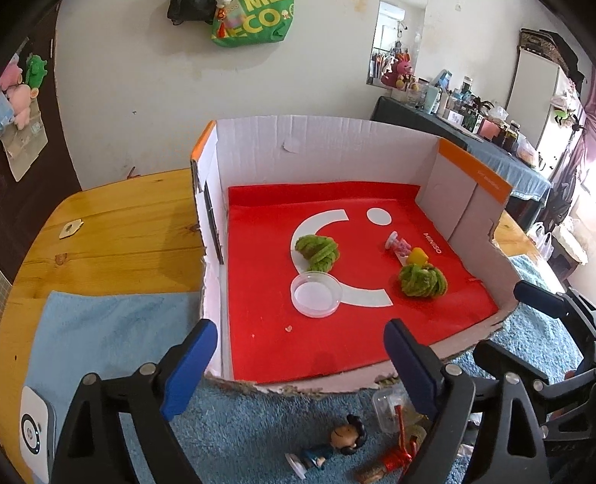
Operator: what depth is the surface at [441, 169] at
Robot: Around 26.0 centimeters
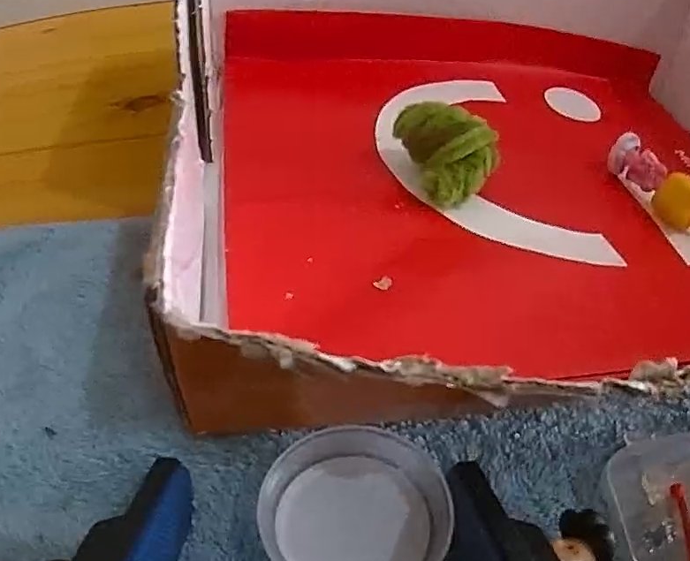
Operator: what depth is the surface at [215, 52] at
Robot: Around 24.7 centimeters
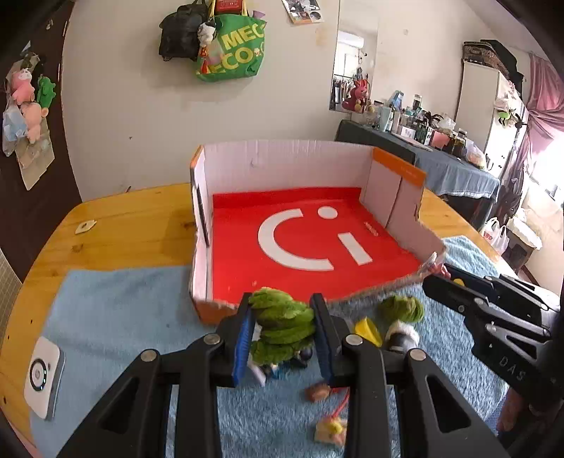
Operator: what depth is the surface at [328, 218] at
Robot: Around 33.2 centimeters
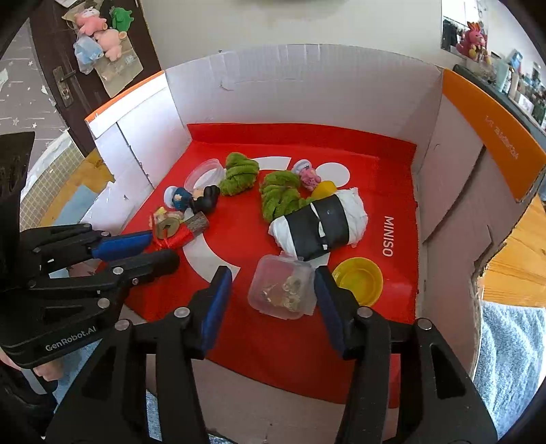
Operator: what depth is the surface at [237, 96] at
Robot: Around 18.7 centimeters
